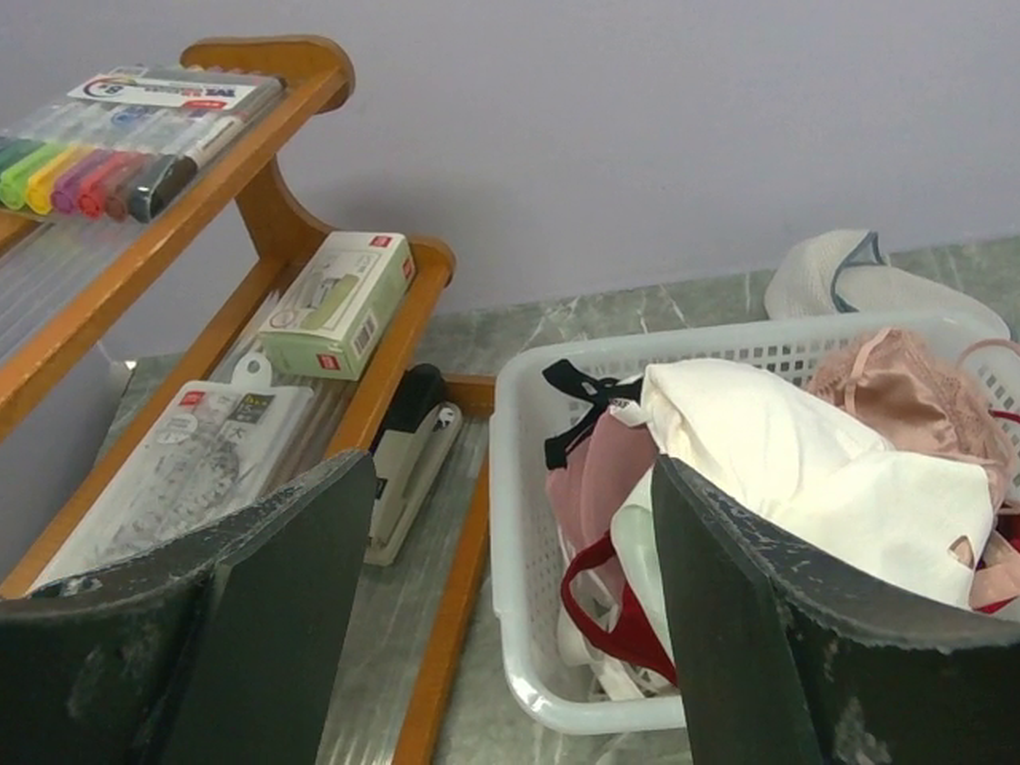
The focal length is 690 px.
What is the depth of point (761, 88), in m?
0.59
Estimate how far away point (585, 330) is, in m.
0.67
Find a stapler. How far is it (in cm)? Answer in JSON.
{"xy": [421, 423], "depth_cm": 51.7}
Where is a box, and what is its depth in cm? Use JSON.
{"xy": [324, 327], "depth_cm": 40.0}
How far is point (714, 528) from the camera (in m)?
0.10
